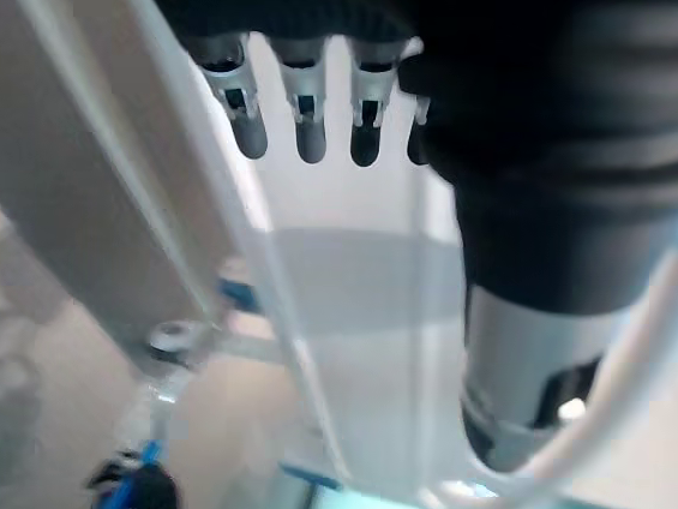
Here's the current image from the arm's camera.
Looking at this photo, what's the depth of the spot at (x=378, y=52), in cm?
12.5 centimetres
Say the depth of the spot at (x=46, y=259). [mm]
621 millimetres
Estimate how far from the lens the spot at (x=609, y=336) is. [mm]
70 millimetres
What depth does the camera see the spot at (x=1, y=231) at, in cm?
56.5 centimetres
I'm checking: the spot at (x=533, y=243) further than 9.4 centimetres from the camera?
No
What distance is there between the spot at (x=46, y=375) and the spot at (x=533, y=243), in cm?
80.5 centimetres
